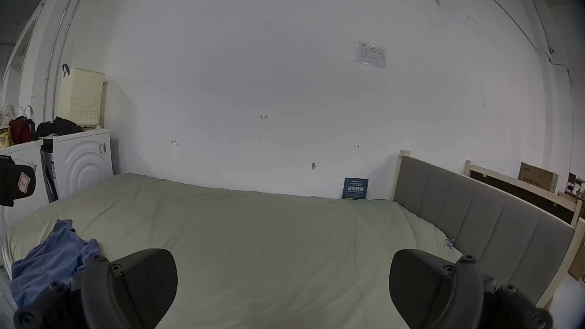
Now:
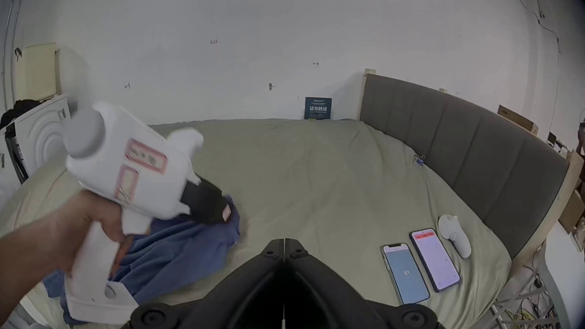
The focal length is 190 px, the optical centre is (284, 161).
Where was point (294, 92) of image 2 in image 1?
[334, 173]
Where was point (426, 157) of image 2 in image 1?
[455, 240]
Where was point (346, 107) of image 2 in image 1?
[381, 187]
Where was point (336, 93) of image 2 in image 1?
[372, 174]
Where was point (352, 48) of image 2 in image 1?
[389, 130]
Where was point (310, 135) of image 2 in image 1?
[352, 219]
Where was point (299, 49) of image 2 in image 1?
[341, 132]
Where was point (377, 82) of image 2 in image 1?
[412, 166]
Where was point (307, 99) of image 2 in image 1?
[346, 179]
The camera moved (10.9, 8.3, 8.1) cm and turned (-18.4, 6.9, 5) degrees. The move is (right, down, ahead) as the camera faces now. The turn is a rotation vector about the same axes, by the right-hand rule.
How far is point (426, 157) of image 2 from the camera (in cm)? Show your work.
Match in image 1: (455, 240)
Lens distortion: too large to triangulate
Estimated depth ≈ 59.4 cm
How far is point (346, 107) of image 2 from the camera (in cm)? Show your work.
Match in image 1: (381, 187)
Lens distortion: too large to triangulate
Estimated depth ≈ 121.5 cm
